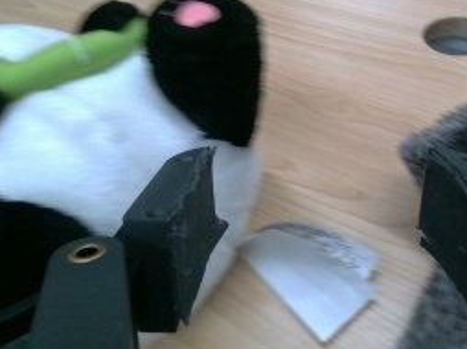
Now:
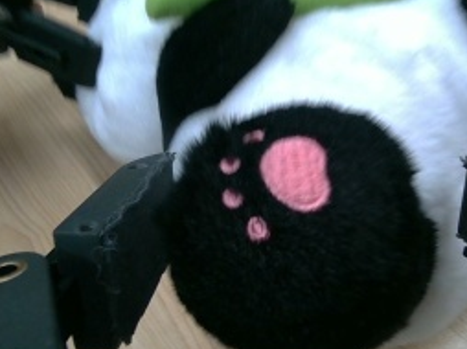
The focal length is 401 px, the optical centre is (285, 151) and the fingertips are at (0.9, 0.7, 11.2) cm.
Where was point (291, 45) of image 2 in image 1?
[2, 130]
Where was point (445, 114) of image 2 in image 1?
[116, 164]
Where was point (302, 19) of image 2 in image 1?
[13, 105]
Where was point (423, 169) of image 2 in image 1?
[95, 211]
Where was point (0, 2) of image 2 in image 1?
out of view
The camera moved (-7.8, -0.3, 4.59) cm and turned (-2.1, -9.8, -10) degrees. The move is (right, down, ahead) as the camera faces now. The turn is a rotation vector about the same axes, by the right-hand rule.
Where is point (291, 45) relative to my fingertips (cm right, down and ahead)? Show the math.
In image 1: (2, 130)
Lens distortion: small
With the camera's turn undone = (2, 130) rotated by (2.1, 9.8, 10) degrees = (101, 79)
Parallax in x = 101 - 291 = -190 px
Pixels from centre = 101 - 285 = -184 px
Depth = (focal length × move right - pixels from centre × move ahead) / parallax = (401 × (-7.8) - (-184) × 4.59) / (-190) = (-3127.8 - (-844.56)) / (-190) = -2283.24 / (-190) = 12.0 cm
Right of the camera = (x - centre x) × depth / focal length = (291 - 285) × 12.0 / 401 = 0.2 cm
Down from the camera = (y - centre y) × depth / focal length = (45 - 151) × 12.0 / 401 = -3.2 cm
From the fingertips = (right, down, depth) - fingertips = (0.2, -3.2, 12.0) - (0.9, 0.7, 11.2) = (-0.7, -3.9, 0.8) cm
If I closed now, would that point be between the fingertips? no
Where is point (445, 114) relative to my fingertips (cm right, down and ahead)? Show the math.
In image 1: (116, 164)
Lens distortion: small
With the camera's turn undone = (116, 164) rotated by (2.1, 9.8, 10) degrees = (193, 127)
Parallax in x = 193 - 445 = -252 px
Pixels from centre = 193 - 285 = -92 px
Depth = (focal length × move right - pixels from centre × move ahead) / parallax = (401 × (-7.8) - (-92) × 4.59) / (-252) = (-3127.8 - (-422.28)) / (-252) = -2705.52 / (-252) = 10.7 cm
Right of the camera = (x - centre x) × depth / focal length = (445 - 285) × 10.7 / 401 = 4.3 cm
Down from the camera = (y - centre y) × depth / focal length = (114 - 151) × 10.7 / 401 = -1.0 cm
From the fingertips = (right, down, depth) - fingertips = (4.3, -1.0, 10.7) - (0.9, 0.7, 11.2) = (3.4, -1.7, -0.5) cm
If I closed now, would that point be between the fingertips? maybe
